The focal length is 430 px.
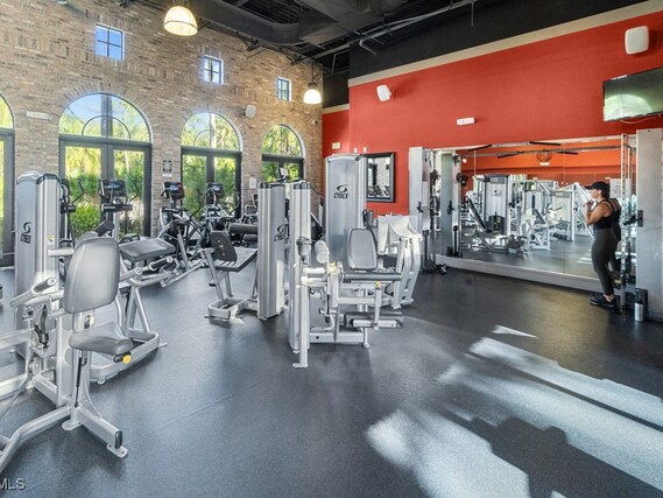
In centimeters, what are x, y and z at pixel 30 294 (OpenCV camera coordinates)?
(-167, 25, 233)

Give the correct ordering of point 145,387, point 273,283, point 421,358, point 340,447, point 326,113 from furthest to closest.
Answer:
point 326,113 → point 273,283 → point 421,358 → point 145,387 → point 340,447

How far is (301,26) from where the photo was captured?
8.16 meters

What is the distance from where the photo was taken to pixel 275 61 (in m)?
11.1

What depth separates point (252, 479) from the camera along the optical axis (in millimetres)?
2033

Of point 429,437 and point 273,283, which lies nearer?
point 429,437

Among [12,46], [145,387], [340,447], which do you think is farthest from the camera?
[12,46]

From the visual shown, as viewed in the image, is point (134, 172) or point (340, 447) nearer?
point (340, 447)

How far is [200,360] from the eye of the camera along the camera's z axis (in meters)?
3.48

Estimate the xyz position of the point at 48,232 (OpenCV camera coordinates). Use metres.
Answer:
(-1.97, -0.11, 2.92)

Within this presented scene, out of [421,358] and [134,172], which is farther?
[134,172]

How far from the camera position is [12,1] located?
683 centimetres

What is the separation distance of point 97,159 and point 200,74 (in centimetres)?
304

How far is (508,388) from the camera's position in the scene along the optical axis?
3.09 metres

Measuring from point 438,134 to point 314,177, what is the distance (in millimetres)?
4803

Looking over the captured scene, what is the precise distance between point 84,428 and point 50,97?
23.0 ft

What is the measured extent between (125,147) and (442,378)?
7713mm

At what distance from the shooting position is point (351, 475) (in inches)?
82.5

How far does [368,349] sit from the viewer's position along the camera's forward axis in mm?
3832

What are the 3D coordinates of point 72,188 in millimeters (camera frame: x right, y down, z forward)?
(-4795, -1123, 7808)

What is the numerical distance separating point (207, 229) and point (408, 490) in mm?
6909

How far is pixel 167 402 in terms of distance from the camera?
109 inches

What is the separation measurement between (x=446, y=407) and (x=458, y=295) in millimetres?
3320
